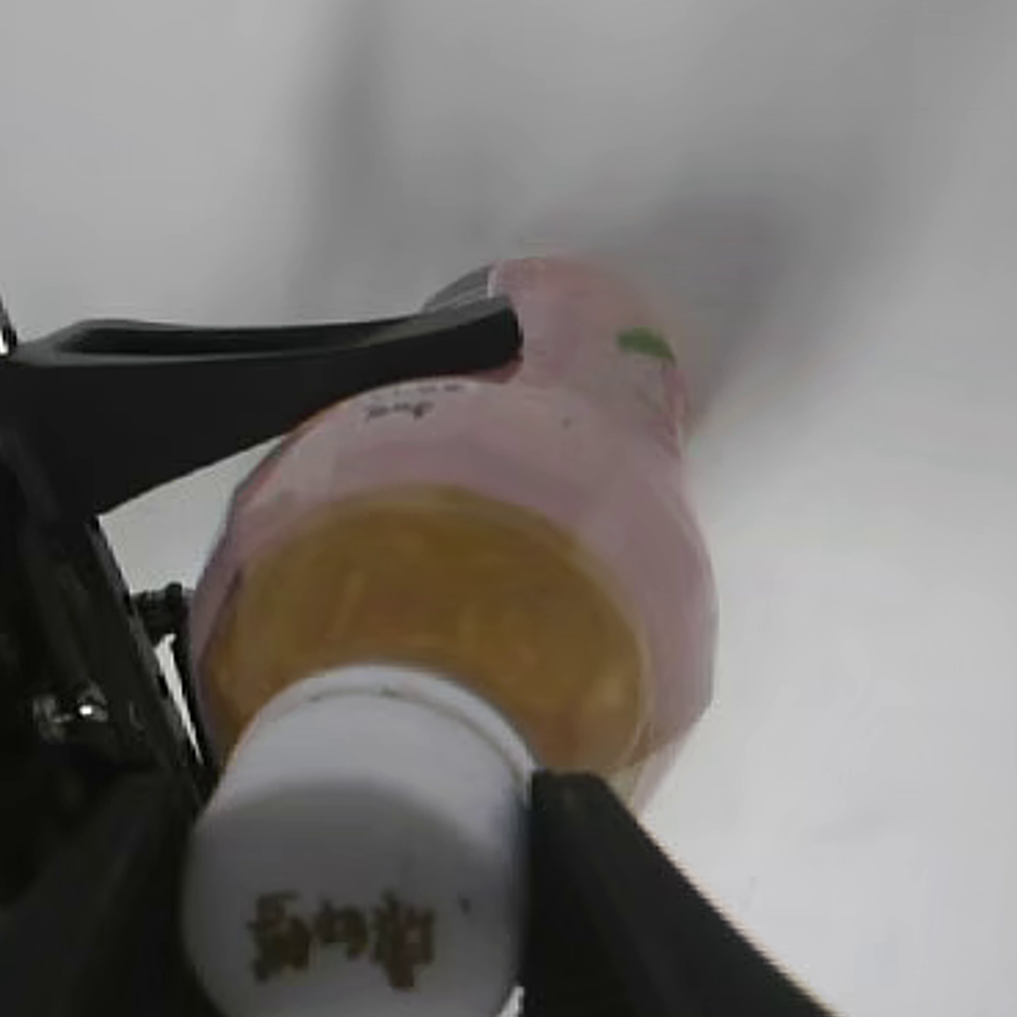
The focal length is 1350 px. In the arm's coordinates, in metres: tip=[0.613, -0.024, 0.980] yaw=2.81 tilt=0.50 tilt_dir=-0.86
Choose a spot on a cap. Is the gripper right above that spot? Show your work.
Cap: pixel (356, 905)
Going straight down, the gripper lands at: (363, 867)
Error right in the image ≈ 0.006 m
Error up in the image ≈ 0.003 m
Image right, in the arm's axes = (cos(yaw), sin(yaw)) = (cos(2.81), sin(2.81)) = (-0.946, 0.326)
Image up, in the arm's axes = (-sin(yaw), cos(yaw)) = (-0.326, -0.946)
Move = error right · image right + error up · image up = 0.006 · (-0.946, 0.326) + 0.003 · (-0.326, -0.946) = (-0.007, -0.001) m
Goal = tip + move = (0.613, -0.024) + (-0.007, -0.001) = (0.606, -0.025) m
Distance to move = √((-0.007)² + (-0.001)²) = 0.007 m
Lined up (within 0.02 m)? 0.007 < 0.02, so yes
